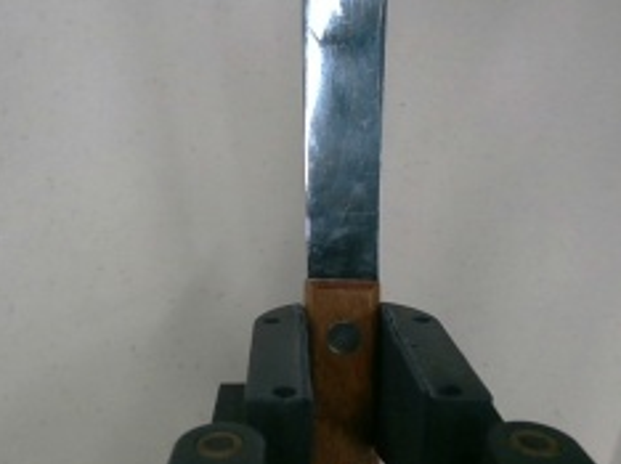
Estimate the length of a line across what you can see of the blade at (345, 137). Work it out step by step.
Real size ≈ 1.2 cm
Edges: (306, 137), (380, 137)
Size in pixels = 380 - 306 = 74 px
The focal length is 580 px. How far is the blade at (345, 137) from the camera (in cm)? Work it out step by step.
Depth = focal length · real size / size in pixels = 580 · 1.2 / 74 = 9.4 cm
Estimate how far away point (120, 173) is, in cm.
12.7
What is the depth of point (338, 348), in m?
0.093
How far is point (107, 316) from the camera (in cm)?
12.1
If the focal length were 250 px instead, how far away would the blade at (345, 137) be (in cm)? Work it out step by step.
Depth = focal length · real size / size in pixels = 250 · 1.2 / 74 = 4.1 cm
